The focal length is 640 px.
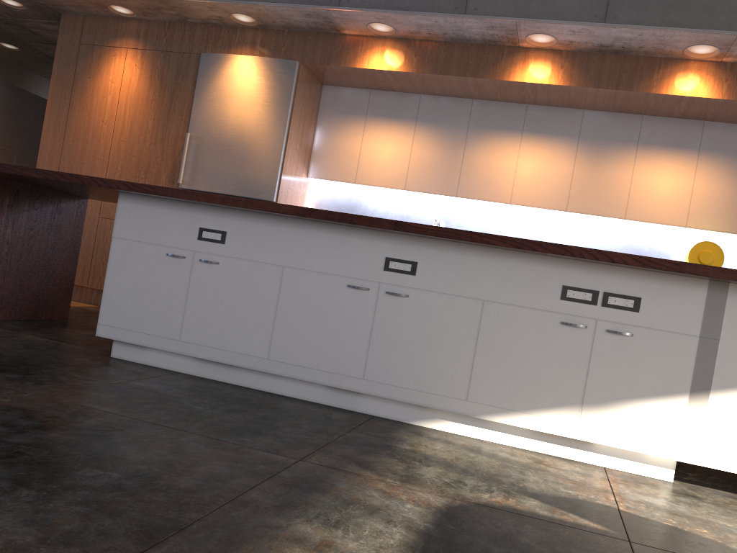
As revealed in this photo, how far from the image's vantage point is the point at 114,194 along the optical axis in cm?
376

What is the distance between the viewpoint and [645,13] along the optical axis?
443cm

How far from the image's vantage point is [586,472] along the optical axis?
9.01 feet

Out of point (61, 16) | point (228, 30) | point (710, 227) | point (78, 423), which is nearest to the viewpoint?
point (78, 423)

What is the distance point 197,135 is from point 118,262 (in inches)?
101

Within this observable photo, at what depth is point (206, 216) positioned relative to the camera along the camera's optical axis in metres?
3.37

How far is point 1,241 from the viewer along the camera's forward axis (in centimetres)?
408

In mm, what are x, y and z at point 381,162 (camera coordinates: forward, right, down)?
(5927, -130, -1191)

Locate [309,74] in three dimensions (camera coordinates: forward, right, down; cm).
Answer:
(577, -78, -195)

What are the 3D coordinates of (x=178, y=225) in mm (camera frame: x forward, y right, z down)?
(3409, -1164, -346)

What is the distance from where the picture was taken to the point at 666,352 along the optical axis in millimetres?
2810

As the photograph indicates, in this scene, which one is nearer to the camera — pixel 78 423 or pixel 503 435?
pixel 78 423

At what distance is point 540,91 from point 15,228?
4.03m

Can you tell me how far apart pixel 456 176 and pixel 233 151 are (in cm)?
199

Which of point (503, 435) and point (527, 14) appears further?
point (527, 14)

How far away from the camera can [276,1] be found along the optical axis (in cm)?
510

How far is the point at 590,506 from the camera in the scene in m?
2.26

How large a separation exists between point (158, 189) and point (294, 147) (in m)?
2.54

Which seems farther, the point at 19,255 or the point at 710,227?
the point at 710,227

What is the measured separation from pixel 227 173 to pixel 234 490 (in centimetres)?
425

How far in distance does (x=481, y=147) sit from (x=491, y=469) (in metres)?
3.76

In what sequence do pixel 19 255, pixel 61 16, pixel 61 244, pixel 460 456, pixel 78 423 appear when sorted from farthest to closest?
pixel 61 16 → pixel 61 244 → pixel 19 255 → pixel 460 456 → pixel 78 423

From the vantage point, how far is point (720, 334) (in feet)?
9.06
